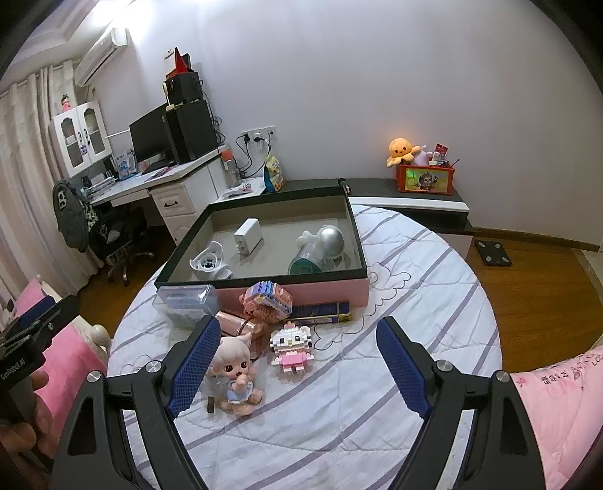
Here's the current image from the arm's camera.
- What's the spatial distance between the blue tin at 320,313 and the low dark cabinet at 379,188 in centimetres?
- roughly 116.2 cm
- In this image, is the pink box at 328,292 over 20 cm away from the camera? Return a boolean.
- true
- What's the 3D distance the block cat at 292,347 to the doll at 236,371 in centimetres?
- roughly 6.3 cm
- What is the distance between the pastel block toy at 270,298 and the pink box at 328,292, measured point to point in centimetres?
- roughly 6.7 cm
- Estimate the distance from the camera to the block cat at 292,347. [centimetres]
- roughly 22.3 cm
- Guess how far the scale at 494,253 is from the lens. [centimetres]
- roughly 117.5 cm
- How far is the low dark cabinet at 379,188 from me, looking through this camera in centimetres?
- roughly 122.9 cm
